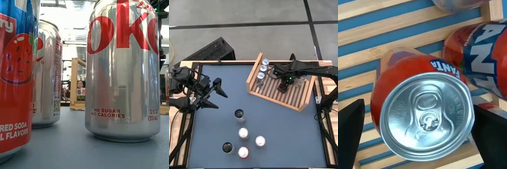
The upright Fanta can at (423, 117) has a depth from the camera of 8.3 centimetres.
